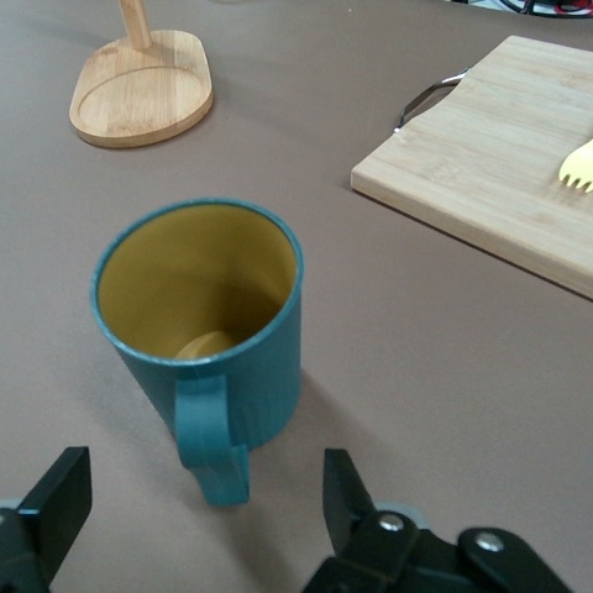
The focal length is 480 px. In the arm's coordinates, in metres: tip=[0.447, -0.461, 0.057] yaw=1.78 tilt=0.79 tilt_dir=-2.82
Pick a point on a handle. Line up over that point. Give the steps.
Handle: at (214, 446)
Going straight down, the gripper lands at: (231, 532)
Offset right in the image ≈ 0.005 m, after correcting for the viewing angle (in raw pixels, the point is left of the landing spot)
Offset up in the image ≈ 0.007 m
Image right, in the arm's axes = (cos(yaw), sin(yaw)) = (cos(1.78), sin(1.78)) = (-0.208, 0.978)
Image up, in the arm's axes = (-sin(yaw), cos(yaw)) = (-0.978, -0.208)
Move = offset right * image right + offset up * image up = 0.005 * (-0.208, 0.978) + 0.007 * (-0.978, -0.208) = (-0.008, 0.003) m
Goal = tip + move = (0.447, -0.461) + (-0.008, 0.003) = (0.439, -0.458) m
Length of the move = sqrt((-0.008)^2 + 0.003^2) = 0.009 m
Lined up to begin with (within 0.02 m)? 0.009 < 0.02, so yes
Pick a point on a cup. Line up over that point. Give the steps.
Cup: at (201, 326)
Going straight down, the gripper lands at: (231, 532)
Offset right in the image ≈ -0.015 m
Offset up in the image ≈ 0.107 m
Image right, in the arm's axes = (cos(yaw), sin(yaw)) = (cos(1.78), sin(1.78)) = (-0.208, 0.978)
Image up, in the arm's axes = (-sin(yaw), cos(yaw)) = (-0.978, -0.208)
Move = offset right * image right + offset up * image up = -0.015 * (-0.208, 0.978) + 0.107 * (-0.978, -0.208) = (-0.102, -0.037) m
Goal = tip + move = (0.447, -0.461) + (-0.102, -0.037) = (0.345, -0.498) m
Length of the move = sqrt((-0.102)^2 + (-0.037)^2) = 0.109 m
Lined up to begin with (within 0.02 m)? 0.109 >= 0.02, so no
